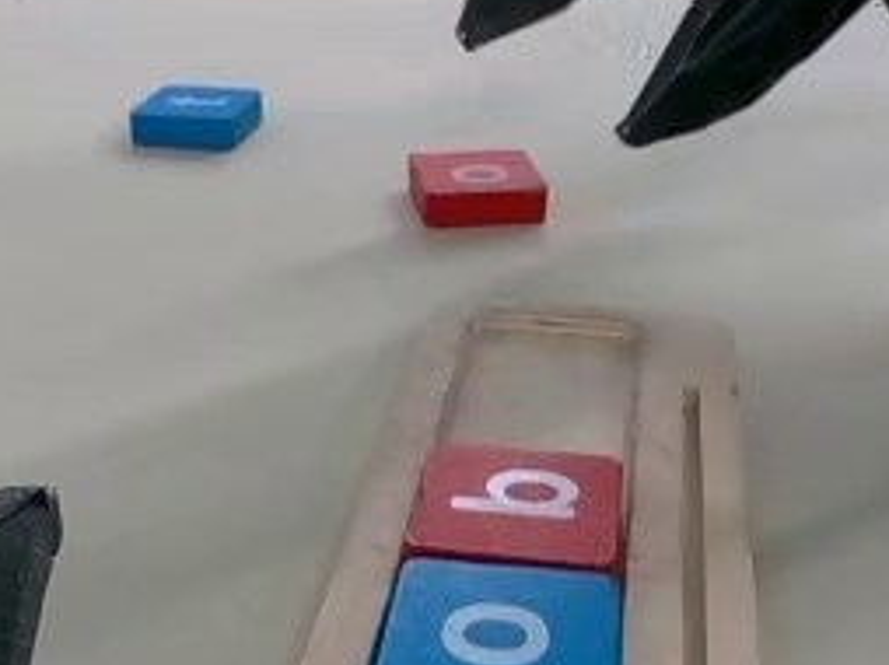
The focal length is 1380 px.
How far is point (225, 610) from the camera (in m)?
0.211
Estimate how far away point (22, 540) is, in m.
0.096
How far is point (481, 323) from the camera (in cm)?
28.1
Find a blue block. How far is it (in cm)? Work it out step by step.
Pixel: (477, 642)
Endpoints: (387, 622), (619, 660)
Apparent size = sqrt((619 - 387)^2 + (660 - 622)^2) = 235 px
Actual size: about 3.1 cm
Distance from the camera = focal length * actual size / apparent size = 1380 * 3.1 / 235 = 18.2 cm
